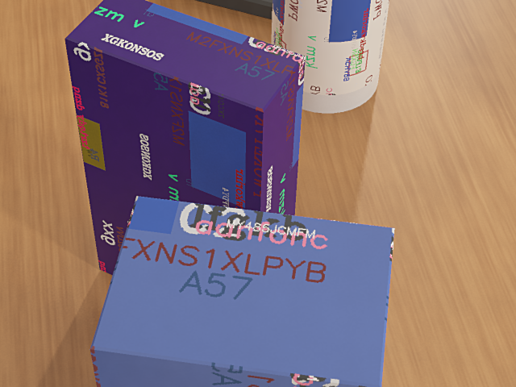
[INFO] d(pixel x=70, y=143, the box at pixel x=181, y=115): 20 centimeters.
[INFO] d(pixel x=328, y=73, pixel x=414, y=68): 8 centimeters.
[INFO] d(pixel x=334, y=35, pixel x=105, y=210): 17 centimeters.
[INFO] d(pixel x=110, y=359, pixel x=352, y=107): 35 centimeters.
